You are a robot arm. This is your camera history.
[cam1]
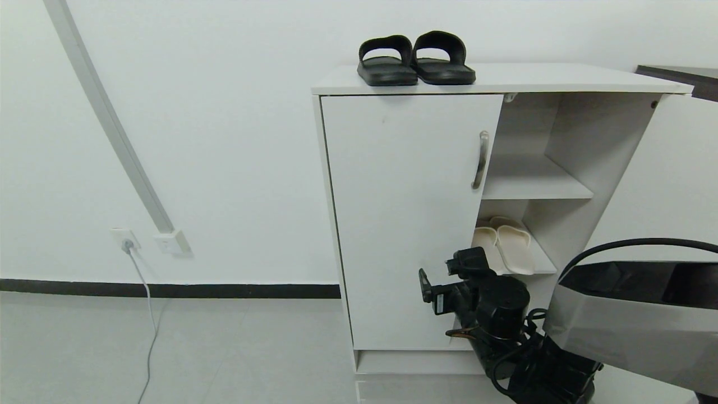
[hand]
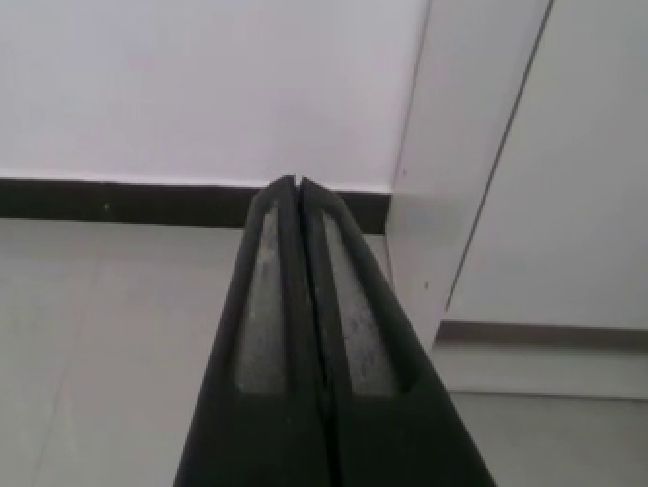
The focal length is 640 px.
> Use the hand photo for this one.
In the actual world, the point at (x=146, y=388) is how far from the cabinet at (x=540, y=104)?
0.426 m.
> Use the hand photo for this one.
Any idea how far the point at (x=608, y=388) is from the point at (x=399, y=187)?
0.282 m.
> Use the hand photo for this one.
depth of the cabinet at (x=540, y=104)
0.397 m.
